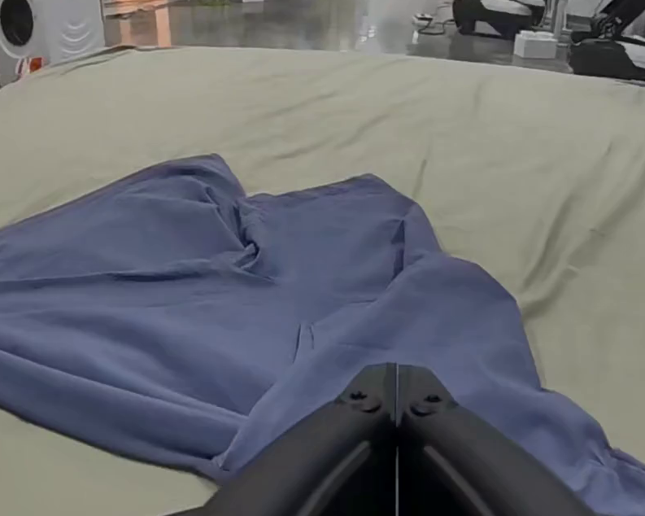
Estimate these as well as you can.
How far is the surface at [186, 168] from me, looking through this camera?
Approximately 0.548 meters.
Of the surface at [396, 29] and the surface at [337, 142], which sits deeper in the scene?
The surface at [396, 29].
Between the surface at [396, 29] and the surface at [186, 168], how far is it?
Approximately 4.014 meters.
farther from camera: the surface at [84, 6] than the surface at [147, 238]? True or false?
True.
Which has more distance from the camera: the surface at [407, 170] or the surface at [619, 478]?
The surface at [407, 170].
